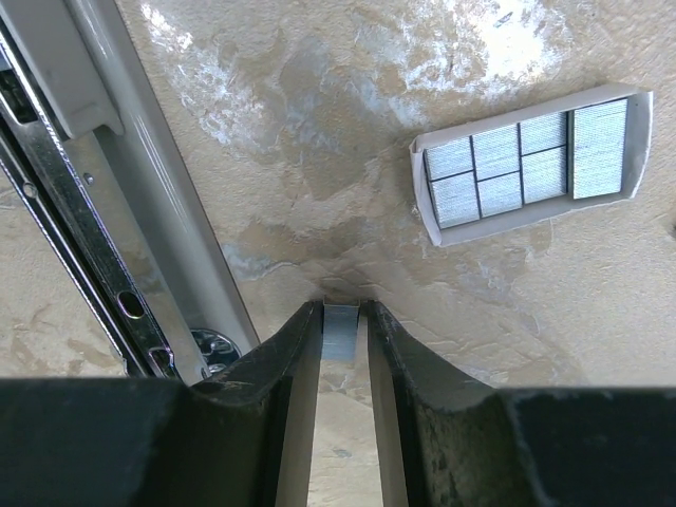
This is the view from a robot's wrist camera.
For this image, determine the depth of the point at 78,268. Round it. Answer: About 11 cm
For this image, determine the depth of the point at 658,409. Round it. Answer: About 3 cm
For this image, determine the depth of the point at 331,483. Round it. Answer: About 21 cm
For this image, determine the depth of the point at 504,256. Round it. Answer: About 14 cm
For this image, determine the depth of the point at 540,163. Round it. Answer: About 12 cm
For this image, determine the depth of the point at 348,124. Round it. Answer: About 11 cm
